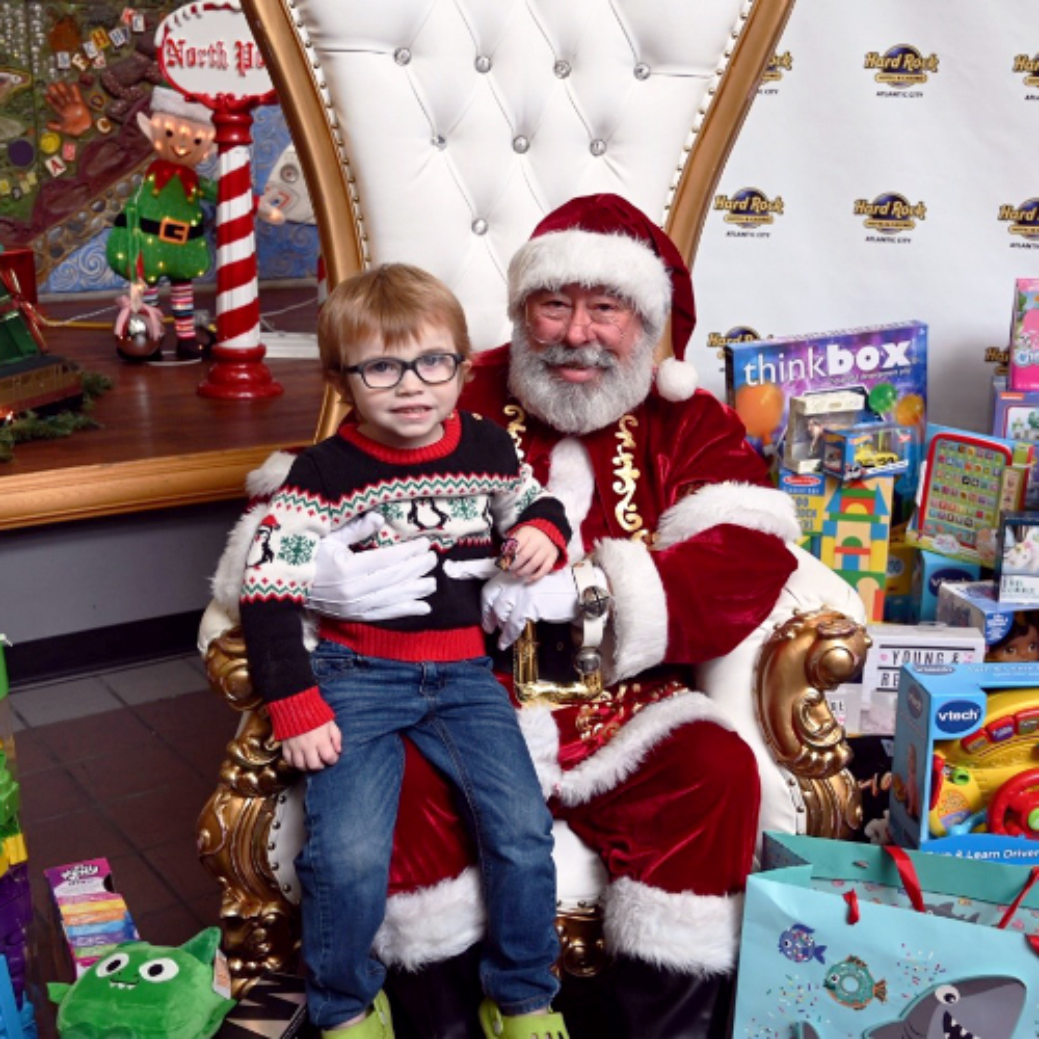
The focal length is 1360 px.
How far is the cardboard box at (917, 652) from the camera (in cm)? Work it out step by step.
Edges: (866, 660), (984, 659)
Actual size ≈ 23.0 cm
Size in the image = √((984 − 866)² + (660 − 659)²) = 118 px
Distance = focal length × actual size / size in the image = 1360 × 23.0 / 118 = 265.1 cm
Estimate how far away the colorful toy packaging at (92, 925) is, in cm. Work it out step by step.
Edges: (47, 869), (79, 977)
Actual size ≈ 17.2 cm
Size in the image = √((79 − 47)² + (977 − 869)²) = 113 px
Distance = focal length × actual size / size in the image = 1360 × 17.2 / 113 = 207.0 cm
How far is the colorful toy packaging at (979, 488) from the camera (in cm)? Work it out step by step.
Edges: (986, 435), (953, 558)
Actual size ≈ 26.9 cm
Size in the image = √((986 − 953)² + (558 − 435)²) = 127 px
Distance = focal length × actual size / size in the image = 1360 × 26.9 / 127 = 288.1 cm
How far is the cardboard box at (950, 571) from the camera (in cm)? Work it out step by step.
Edges: (927, 550), (927, 622)
Actual size ≈ 15.4 cm
Size in the image = 622 − 550 = 72 px
Distance = focal length × actual size / size in the image = 1360 × 15.4 / 72 = 290.9 cm
